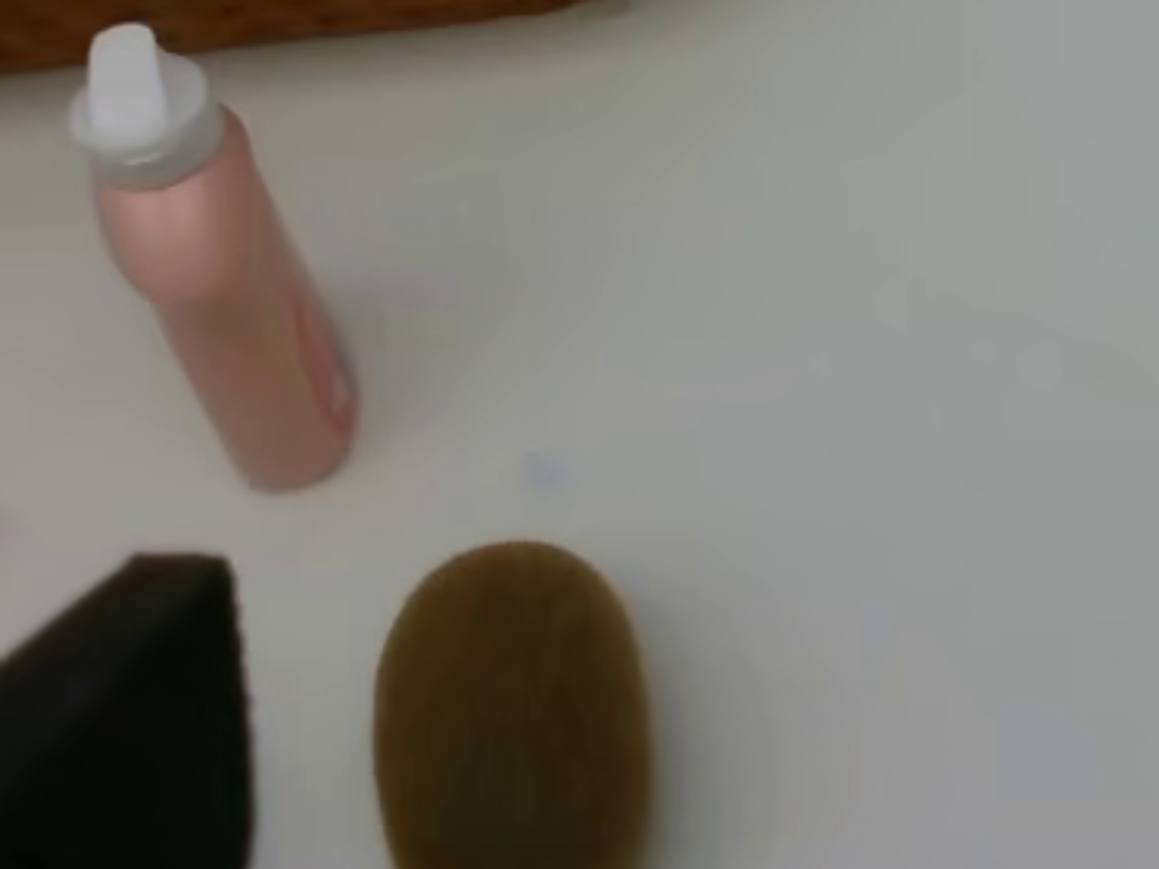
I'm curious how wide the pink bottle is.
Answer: 3.2 cm
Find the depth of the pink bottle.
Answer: 37.3 cm
